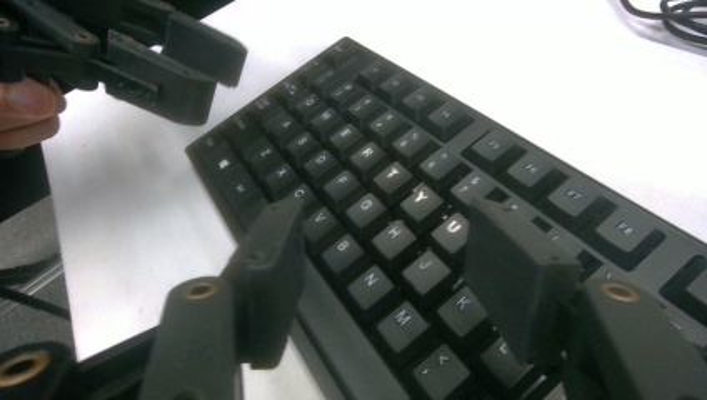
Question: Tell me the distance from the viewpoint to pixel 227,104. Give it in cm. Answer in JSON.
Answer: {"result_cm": 26.2}

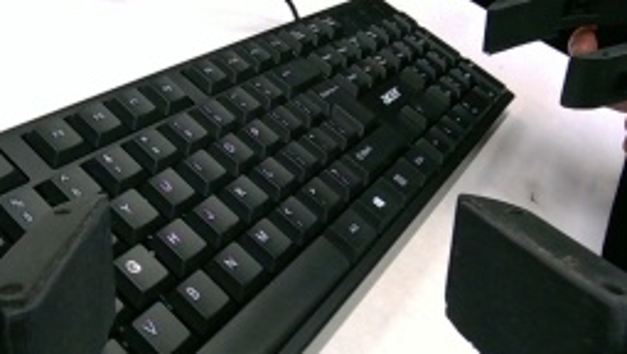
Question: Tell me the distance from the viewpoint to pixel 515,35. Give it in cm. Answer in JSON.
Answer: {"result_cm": 29.1}

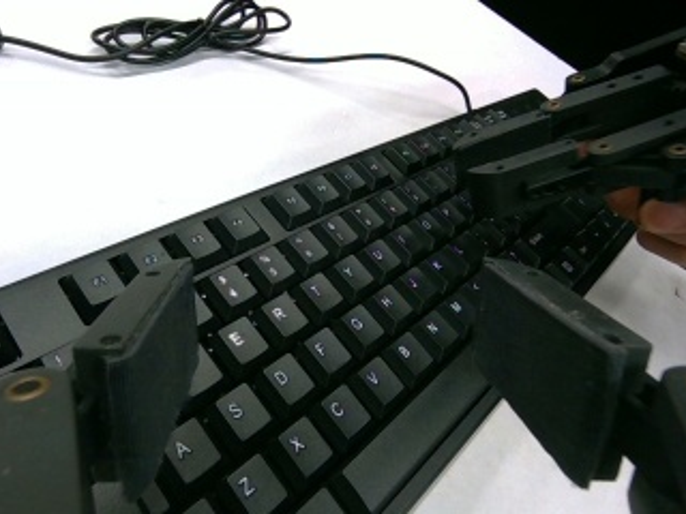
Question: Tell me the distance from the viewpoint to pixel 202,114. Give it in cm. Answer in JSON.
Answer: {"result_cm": 24.7}

